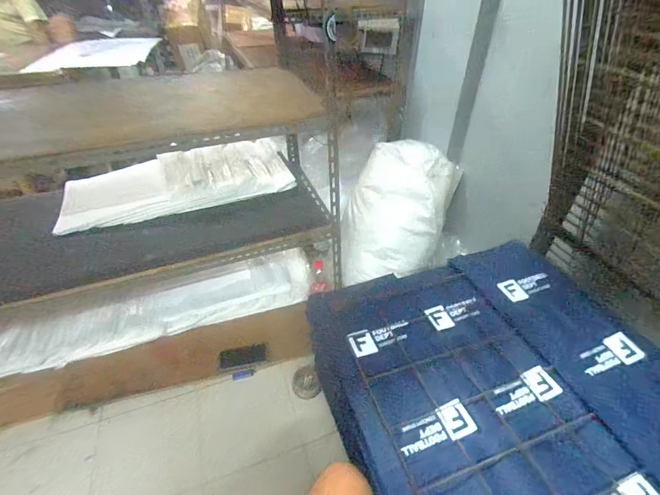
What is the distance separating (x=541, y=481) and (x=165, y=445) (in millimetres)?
1096

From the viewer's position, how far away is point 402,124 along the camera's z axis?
1.696 metres

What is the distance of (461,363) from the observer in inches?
29.74

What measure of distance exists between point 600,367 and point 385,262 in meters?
0.689

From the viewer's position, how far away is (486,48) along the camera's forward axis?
1.183m

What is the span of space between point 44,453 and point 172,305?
562 mm

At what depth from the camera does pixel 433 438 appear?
62.5cm

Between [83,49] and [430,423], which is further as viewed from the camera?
[83,49]

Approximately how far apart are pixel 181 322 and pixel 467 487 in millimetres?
1131

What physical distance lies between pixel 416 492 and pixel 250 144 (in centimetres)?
136.5

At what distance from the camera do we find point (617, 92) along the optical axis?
1.926 feet

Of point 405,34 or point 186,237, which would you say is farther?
point 405,34

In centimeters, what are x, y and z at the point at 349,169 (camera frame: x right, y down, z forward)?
(9.8, -39.6, 175.7)

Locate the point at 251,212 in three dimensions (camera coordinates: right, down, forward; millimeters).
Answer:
(-282, -126, 1237)

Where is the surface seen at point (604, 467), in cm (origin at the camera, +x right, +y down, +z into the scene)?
(47.6, 38.3, 59.8)

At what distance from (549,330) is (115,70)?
2.717 metres

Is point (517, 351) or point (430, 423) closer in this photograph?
point (430, 423)

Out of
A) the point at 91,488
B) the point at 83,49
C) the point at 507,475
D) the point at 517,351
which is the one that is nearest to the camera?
the point at 507,475

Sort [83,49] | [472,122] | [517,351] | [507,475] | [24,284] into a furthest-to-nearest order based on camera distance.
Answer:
[83,49]
[472,122]
[24,284]
[517,351]
[507,475]

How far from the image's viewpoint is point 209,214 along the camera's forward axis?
3.851 ft

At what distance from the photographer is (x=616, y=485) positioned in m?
0.576

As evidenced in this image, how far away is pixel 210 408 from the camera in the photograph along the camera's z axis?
3.993 feet

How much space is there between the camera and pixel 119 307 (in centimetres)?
126.2
